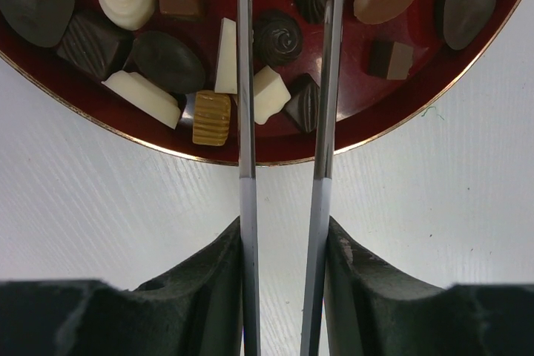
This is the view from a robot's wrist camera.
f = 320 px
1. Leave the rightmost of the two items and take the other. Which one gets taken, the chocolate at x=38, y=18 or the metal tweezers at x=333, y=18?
the chocolate
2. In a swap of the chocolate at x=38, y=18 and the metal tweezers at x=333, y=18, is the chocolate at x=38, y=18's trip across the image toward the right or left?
right
